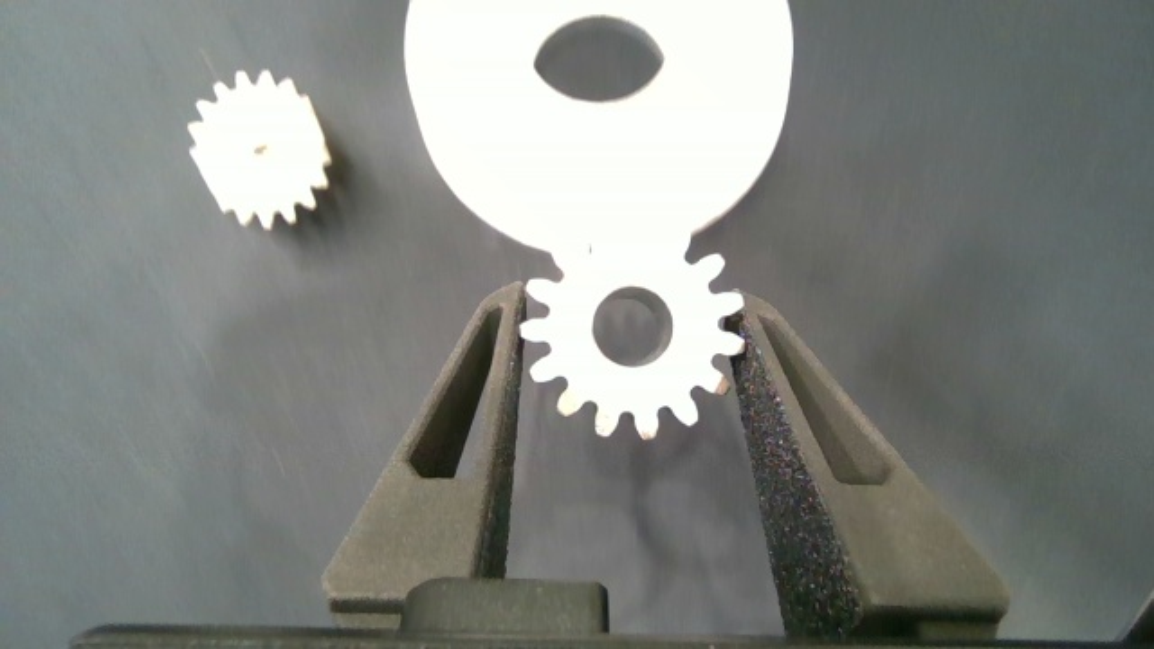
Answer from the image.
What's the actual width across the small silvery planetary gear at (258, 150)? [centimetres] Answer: 4.2
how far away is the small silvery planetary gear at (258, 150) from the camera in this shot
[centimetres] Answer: 19.6
